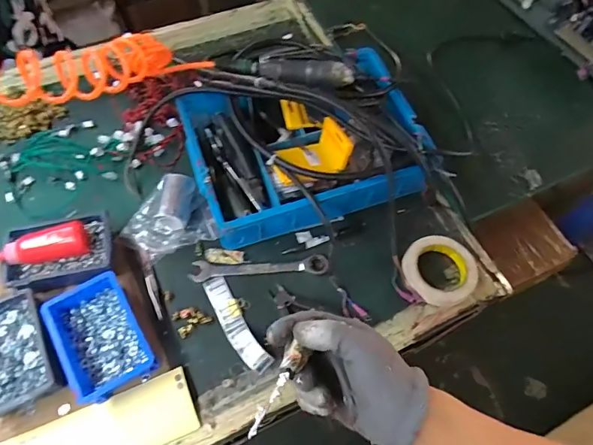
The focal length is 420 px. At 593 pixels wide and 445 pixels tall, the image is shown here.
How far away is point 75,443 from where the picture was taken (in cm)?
53.0

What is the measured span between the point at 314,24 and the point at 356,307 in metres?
0.63

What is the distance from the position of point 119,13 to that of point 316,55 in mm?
1256

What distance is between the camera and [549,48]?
2.940ft

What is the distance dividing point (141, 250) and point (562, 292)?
1.49m

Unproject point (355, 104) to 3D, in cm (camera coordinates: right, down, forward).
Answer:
(9.9, -19.9, 70.7)

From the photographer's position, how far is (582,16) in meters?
0.91

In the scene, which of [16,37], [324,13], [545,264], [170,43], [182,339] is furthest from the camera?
[324,13]

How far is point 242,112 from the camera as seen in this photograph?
2.356 ft

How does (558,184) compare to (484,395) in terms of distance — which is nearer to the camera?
(558,184)

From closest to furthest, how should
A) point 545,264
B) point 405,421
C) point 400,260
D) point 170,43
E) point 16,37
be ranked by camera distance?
point 405,421, point 400,260, point 170,43, point 16,37, point 545,264

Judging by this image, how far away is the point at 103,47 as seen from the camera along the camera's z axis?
584 millimetres

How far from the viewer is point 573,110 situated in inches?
36.81

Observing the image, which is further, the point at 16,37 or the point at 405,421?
the point at 16,37

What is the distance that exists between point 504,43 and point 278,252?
0.69m

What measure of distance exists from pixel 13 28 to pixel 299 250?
84.3cm

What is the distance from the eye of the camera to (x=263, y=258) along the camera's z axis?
65.9 cm

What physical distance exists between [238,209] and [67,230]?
23.7 centimetres

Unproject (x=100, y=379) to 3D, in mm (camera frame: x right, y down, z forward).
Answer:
(-259, 207, 553)

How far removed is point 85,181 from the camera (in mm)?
705

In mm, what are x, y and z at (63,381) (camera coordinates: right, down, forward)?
(-288, 196, 518)

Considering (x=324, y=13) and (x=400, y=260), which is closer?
(x=400, y=260)

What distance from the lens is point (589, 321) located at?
4.792ft
